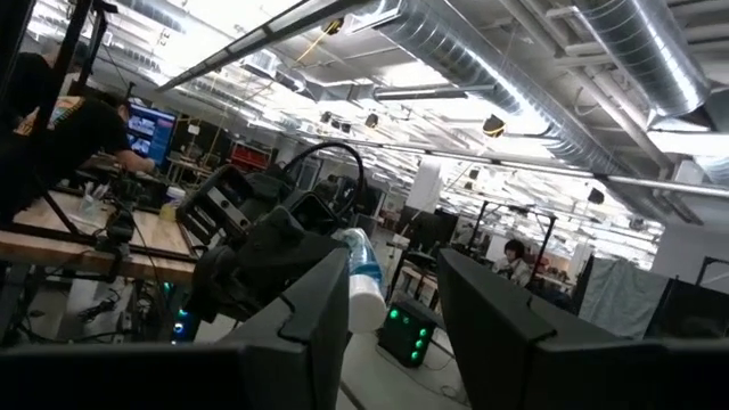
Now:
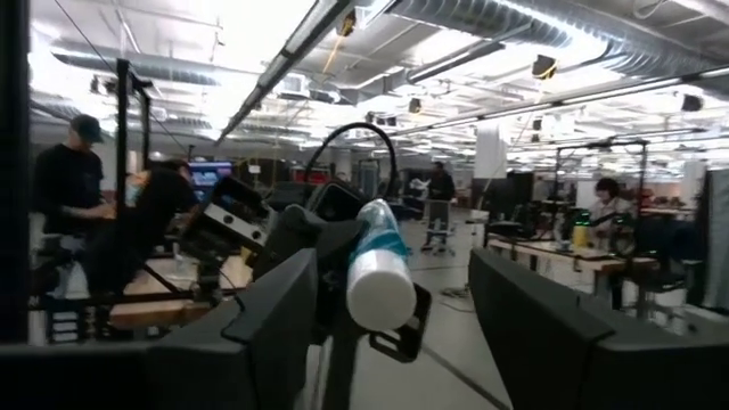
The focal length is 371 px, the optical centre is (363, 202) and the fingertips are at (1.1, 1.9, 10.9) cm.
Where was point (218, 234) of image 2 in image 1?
[208, 212]
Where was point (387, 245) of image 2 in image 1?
[371, 273]
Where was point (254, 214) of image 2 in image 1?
[240, 202]
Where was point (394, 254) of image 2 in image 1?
[374, 280]
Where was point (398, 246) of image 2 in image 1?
[377, 275]
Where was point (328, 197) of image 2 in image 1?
[303, 204]
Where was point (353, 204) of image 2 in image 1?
[323, 216]
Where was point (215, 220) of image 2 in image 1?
[214, 202]
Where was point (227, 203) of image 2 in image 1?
[226, 190]
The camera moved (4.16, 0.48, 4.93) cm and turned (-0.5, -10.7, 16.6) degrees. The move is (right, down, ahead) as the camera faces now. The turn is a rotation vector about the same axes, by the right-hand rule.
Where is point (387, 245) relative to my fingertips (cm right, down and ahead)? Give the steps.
Match in image 1: (371, 273)
Lens distortion: small
Corrected for the turn = (371, 273) rotated by (0.5, 10.7, -16.6) degrees = (461, 256)
Parallax in x = 461 - 387 = 74 px
Pixels from centre = 461 - 363 = 98 px
Depth = (focal length · move right - pixels from centre · move ahead) / parallax = (371 · 4.16 - 98 · 4.93) / 74 = (1543.36 - 483.14) / 74 = 1060.22 / 74 = 14.3 cm
Right of the camera = (x - centre x) · depth / focal length = (387 - 363) · 14.3 / 371 = 0.9 cm
Down from the camera = (y - centre y) · depth / focal length = (245 - 202) · 14.3 / 371 = 1.7 cm
Offset = (right, down, depth) - fingertips = (0.9, 1.7, 14.3) - (1.1, 1.9, 10.9) = (-0.2, -0.2, 3.4) cm
Between the fingers? no
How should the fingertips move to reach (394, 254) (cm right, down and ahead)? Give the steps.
Match in image 1: (374, 280)
Lens distortion: small
Corrected for the turn = (374, 280) rotated by (0.5, 10.7, -16.6) degrees = (466, 262)
Parallax in x = 466 - 394 = 72 px
Pixels from centre = 466 - 363 = 103 px
Depth = (focal length · move right - pixels from centre · move ahead) / parallax = (371 · 4.16 - 103 · 4.93) / 72 = (1543.36 - 507.79) / 72 = 1035.57 / 72 = 14.4 cm
Right of the camera = (x - centre x) · depth / focal length = (394 - 363) · 14.4 / 371 = 1.2 cm
Down from the camera = (y - centre y) · depth / focal length = (254 - 202) · 14.4 / 371 = 2.0 cm
Offset = (right, down, depth) - fingertips = (1.2, 2.0, 14.4) - (1.1, 1.9, 10.9) = (0.1, 0.1, 3.5) cm
Between the fingers? no
